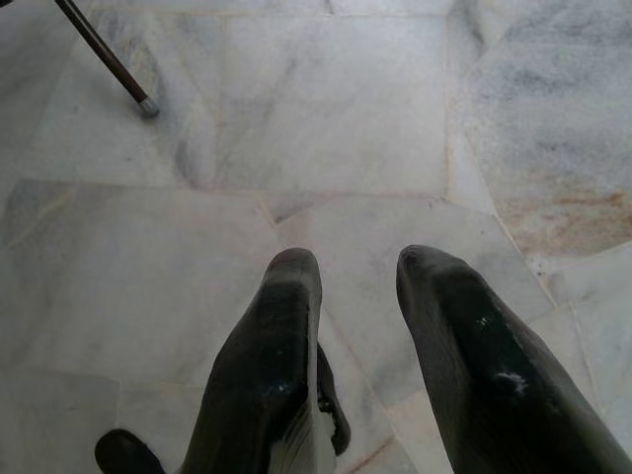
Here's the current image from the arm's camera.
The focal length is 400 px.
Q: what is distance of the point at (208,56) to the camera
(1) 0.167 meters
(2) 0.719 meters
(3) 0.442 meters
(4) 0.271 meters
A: 2
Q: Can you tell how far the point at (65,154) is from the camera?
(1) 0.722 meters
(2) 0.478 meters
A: 1
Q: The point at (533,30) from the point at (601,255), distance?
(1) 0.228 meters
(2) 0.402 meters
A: 2
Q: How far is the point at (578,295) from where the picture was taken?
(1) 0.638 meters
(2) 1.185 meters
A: 1
